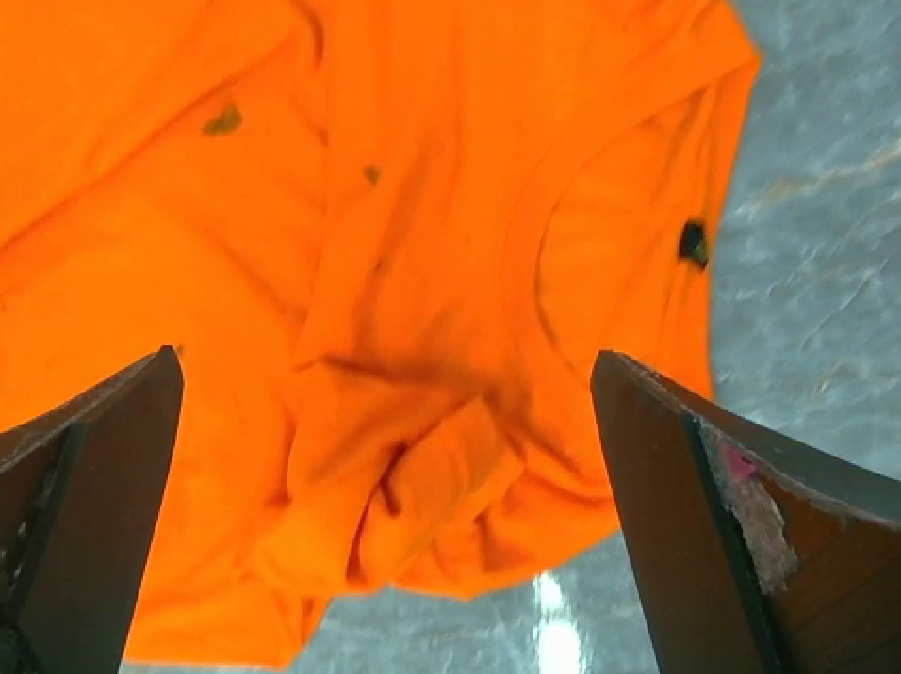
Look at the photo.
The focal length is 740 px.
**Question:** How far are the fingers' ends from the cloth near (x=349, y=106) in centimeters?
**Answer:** 21.8 centimeters

